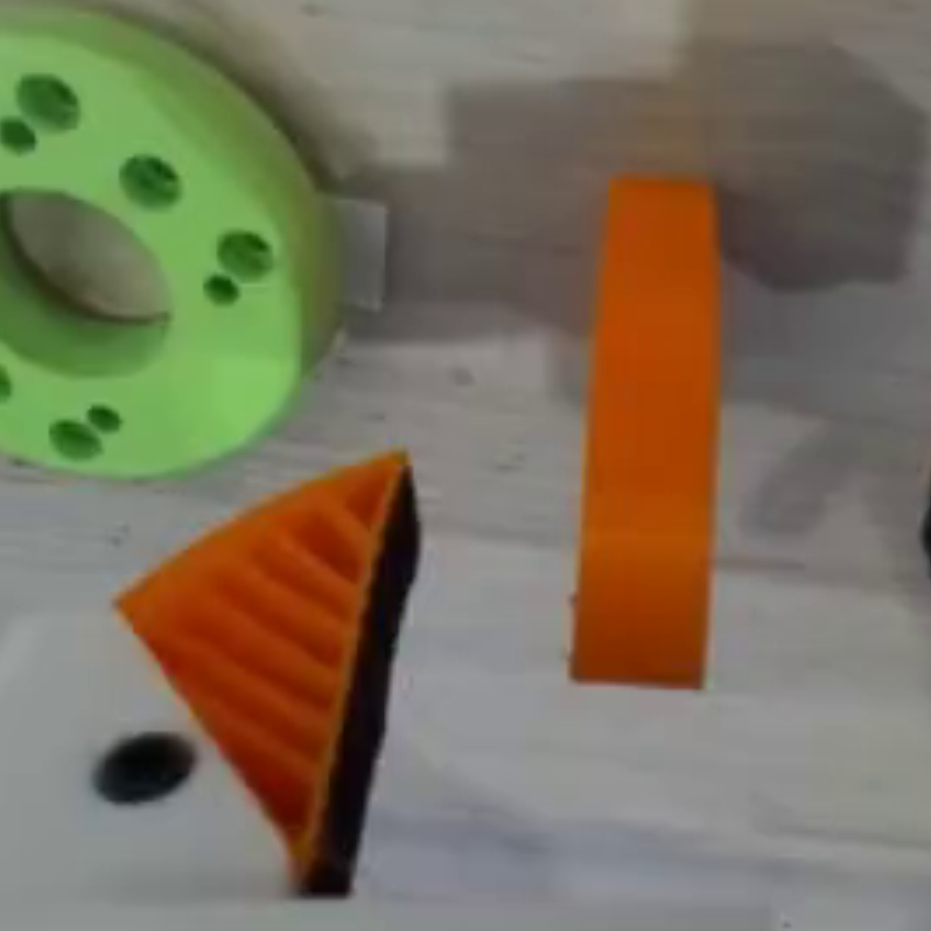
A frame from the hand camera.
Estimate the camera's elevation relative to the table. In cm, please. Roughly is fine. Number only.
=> 22
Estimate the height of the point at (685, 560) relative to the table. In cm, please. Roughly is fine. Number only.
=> 8
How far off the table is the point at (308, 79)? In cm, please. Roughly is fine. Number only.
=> 0
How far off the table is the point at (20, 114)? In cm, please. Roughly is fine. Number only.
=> 2
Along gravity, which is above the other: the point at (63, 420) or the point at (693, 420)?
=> point at (693, 420)
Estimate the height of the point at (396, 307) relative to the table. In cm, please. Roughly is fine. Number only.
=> 0
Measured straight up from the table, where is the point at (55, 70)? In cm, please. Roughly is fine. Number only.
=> 2
